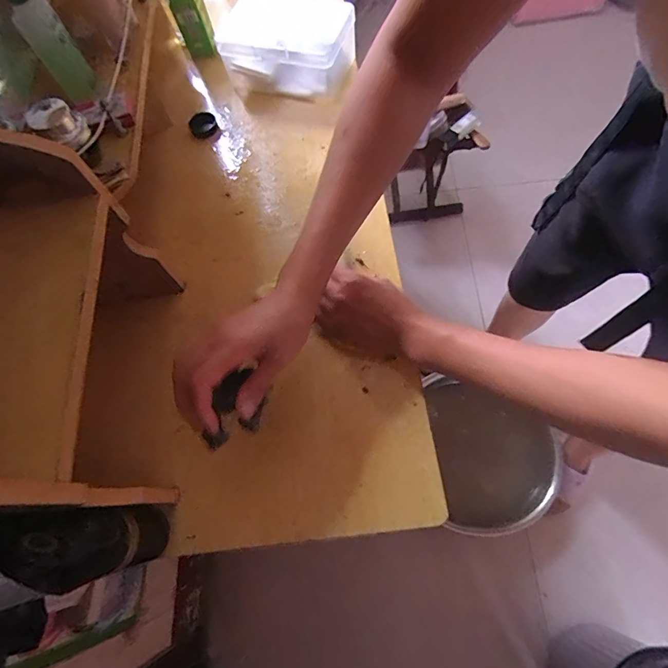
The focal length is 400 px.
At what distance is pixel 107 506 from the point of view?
30.4 centimetres

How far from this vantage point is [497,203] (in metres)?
1.29

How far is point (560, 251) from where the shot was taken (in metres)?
0.58

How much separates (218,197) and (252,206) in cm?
5.6

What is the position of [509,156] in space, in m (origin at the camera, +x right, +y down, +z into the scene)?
(0.560, -0.565, 1.275)

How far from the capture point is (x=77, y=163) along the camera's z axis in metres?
0.30

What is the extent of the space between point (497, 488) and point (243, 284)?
0.76 metres

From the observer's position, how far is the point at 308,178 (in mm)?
526

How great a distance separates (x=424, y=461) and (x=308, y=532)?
4.89 inches

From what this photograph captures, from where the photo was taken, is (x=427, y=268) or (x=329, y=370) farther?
(x=427, y=268)

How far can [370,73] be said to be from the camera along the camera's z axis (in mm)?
312

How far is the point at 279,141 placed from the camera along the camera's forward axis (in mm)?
560

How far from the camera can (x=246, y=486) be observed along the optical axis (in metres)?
0.39

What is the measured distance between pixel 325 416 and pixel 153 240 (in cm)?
30.1

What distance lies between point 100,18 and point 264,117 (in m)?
0.22

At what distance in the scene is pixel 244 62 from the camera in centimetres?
55.0

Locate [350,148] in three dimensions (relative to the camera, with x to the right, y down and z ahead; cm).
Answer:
(1.4, -15.0, 32.3)

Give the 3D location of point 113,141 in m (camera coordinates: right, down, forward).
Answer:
(-0.237, -0.206, 0.428)

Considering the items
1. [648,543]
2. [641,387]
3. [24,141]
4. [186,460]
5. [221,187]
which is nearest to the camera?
[641,387]

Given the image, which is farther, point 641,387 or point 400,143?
point 400,143

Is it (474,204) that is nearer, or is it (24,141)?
(24,141)

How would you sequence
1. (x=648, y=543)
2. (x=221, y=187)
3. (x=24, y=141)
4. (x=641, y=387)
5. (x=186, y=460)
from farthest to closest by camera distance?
(x=648, y=543)
(x=221, y=187)
(x=186, y=460)
(x=24, y=141)
(x=641, y=387)

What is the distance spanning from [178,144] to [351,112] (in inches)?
13.81
